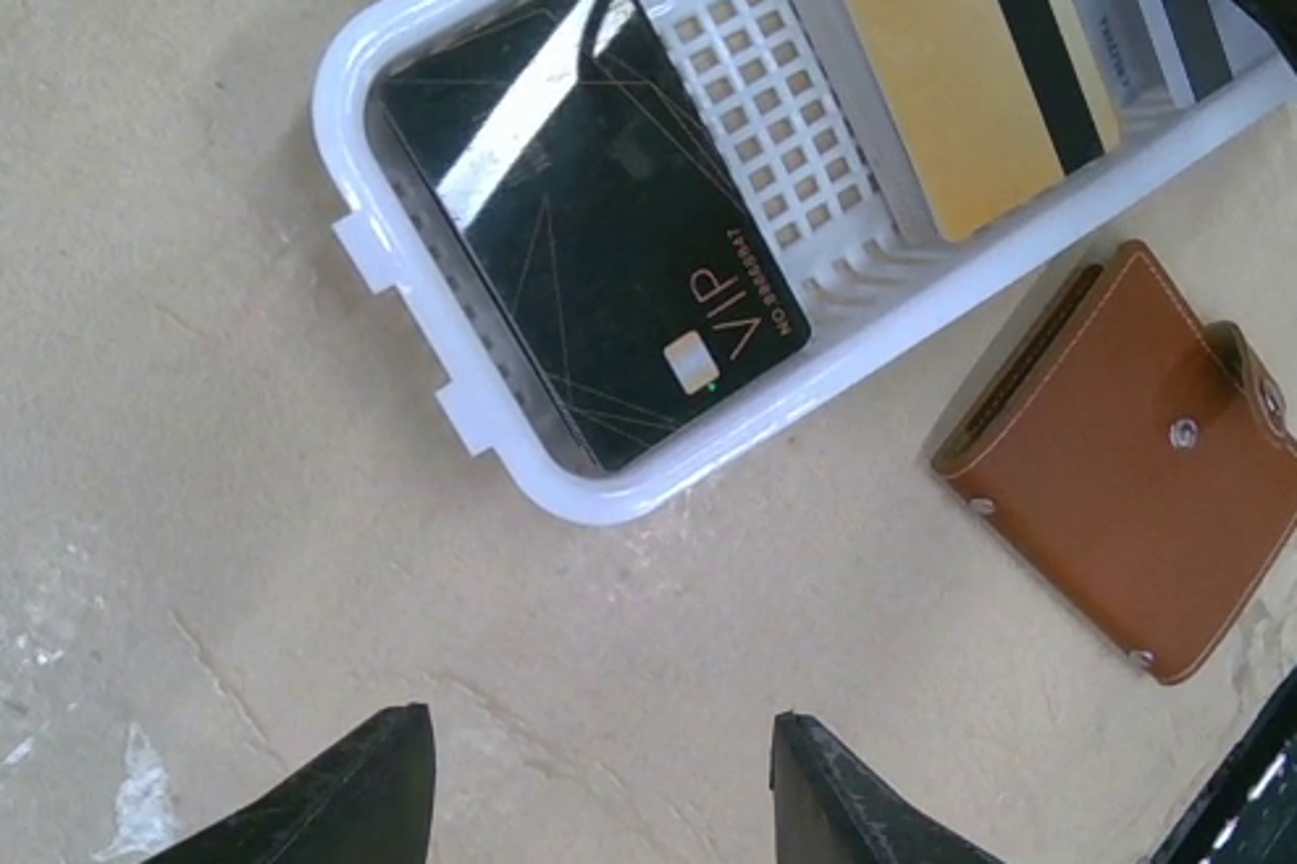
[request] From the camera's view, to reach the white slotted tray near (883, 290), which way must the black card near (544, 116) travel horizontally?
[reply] right
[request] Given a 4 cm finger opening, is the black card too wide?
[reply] yes
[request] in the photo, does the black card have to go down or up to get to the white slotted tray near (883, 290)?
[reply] down
